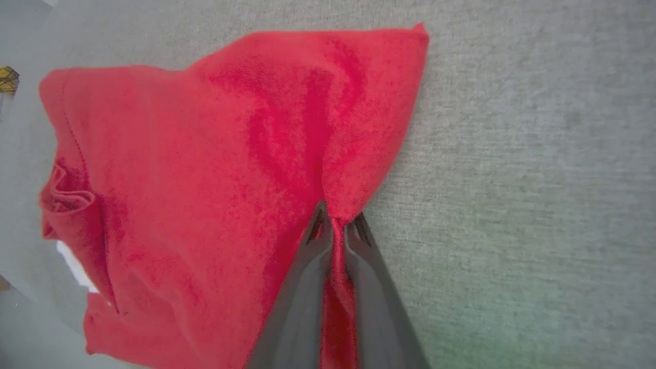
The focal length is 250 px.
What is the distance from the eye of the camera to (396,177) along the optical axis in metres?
0.097

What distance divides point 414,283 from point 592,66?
0.092 meters

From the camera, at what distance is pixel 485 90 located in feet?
0.290

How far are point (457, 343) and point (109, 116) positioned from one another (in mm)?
213

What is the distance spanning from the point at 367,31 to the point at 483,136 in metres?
0.059

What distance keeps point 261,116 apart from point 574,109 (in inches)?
4.57

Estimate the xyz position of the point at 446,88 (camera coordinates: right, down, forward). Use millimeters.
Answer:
(43, -36, 94)

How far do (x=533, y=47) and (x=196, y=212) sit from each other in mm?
153

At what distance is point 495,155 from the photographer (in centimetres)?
8.5

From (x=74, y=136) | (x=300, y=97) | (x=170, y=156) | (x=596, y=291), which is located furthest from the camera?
(x=74, y=136)

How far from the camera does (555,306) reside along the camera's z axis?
0.244 ft

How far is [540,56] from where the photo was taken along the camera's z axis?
8.3 centimetres

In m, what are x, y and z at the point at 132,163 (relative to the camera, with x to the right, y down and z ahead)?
(-0.113, -0.012, 0.144)

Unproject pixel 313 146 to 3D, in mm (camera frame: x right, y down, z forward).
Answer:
(-7, -16, 111)

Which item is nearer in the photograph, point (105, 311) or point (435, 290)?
point (435, 290)

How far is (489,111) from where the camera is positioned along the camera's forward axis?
0.286ft

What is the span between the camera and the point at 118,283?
0.462 ft

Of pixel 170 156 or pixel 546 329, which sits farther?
pixel 170 156

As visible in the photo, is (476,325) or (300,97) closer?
(476,325)

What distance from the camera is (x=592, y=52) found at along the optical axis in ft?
0.253

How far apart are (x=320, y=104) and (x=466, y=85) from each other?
55 mm

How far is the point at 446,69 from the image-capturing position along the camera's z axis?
94 millimetres

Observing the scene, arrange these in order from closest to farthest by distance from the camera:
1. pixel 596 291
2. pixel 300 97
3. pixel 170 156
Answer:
pixel 596 291 < pixel 300 97 < pixel 170 156
